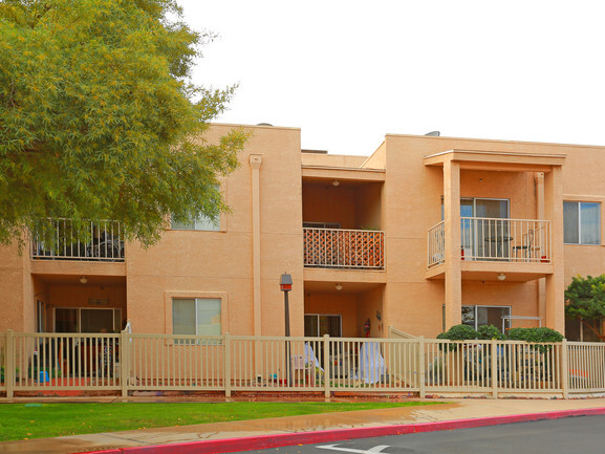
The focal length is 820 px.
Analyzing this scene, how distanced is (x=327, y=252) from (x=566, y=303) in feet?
23.3

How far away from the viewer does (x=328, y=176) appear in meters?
23.4

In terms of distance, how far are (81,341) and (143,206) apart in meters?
5.37

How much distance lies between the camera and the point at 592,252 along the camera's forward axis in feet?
81.1

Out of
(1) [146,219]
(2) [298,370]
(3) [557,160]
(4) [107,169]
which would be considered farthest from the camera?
(3) [557,160]

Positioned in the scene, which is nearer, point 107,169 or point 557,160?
point 107,169

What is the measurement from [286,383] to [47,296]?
343 inches

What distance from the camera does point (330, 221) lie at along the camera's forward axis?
88.2 feet

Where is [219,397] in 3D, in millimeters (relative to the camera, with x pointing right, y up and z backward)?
(-1798, -3712, -17844)

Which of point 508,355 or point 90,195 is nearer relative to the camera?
point 90,195

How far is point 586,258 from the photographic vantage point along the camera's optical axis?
24663 mm

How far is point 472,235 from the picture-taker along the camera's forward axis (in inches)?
936

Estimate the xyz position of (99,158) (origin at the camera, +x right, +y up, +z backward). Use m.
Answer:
(-2.86, 0.96, -11.56)

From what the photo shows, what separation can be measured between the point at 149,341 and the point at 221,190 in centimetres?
477

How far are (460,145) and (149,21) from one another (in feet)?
39.1

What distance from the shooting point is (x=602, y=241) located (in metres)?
24.8

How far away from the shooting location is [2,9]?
13628 mm

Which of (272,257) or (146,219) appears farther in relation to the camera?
(272,257)

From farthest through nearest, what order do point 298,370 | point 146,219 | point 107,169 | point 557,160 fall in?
point 557,160
point 298,370
point 146,219
point 107,169

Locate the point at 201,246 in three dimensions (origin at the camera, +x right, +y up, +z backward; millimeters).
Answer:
(-2730, -540, -22297)

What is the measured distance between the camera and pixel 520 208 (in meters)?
24.6

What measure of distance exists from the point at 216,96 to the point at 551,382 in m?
10.6

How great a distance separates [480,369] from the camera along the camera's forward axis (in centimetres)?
1914
